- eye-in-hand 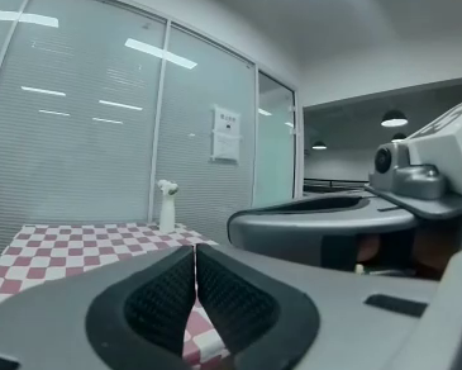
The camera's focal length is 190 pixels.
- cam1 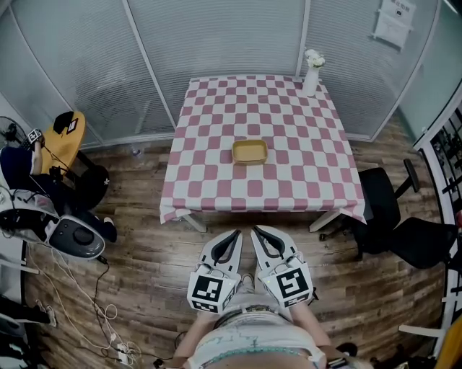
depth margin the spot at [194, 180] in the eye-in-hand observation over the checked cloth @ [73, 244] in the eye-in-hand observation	0.80 meters
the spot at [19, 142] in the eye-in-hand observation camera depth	0.63 meters
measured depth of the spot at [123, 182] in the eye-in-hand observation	1.11 meters
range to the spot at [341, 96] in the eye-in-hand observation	2.16 meters
